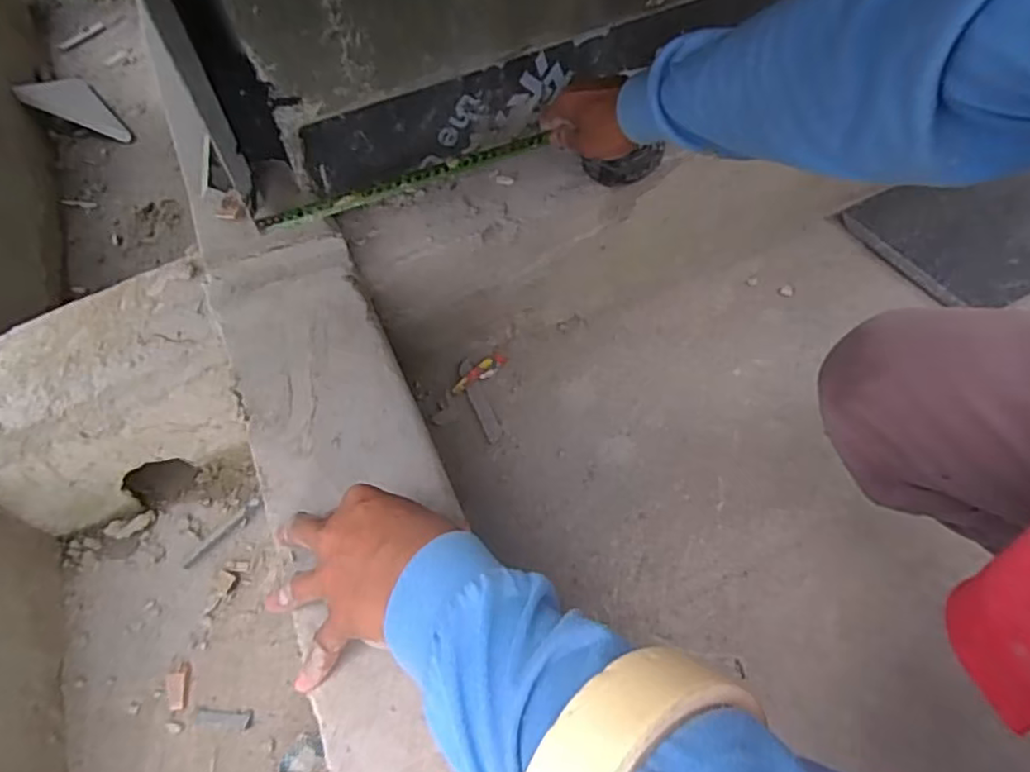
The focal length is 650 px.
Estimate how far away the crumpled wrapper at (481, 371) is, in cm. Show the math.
Edge pixels: (451, 388), (505, 357)
Physical size ≈ 7.4 cm
Size in pixels = √((505 - 451)² + (388 - 357)²) = 62 px
Distance = focal length × physical size / size in pixels = 650 × 7.4 / 62 = 77.6 cm
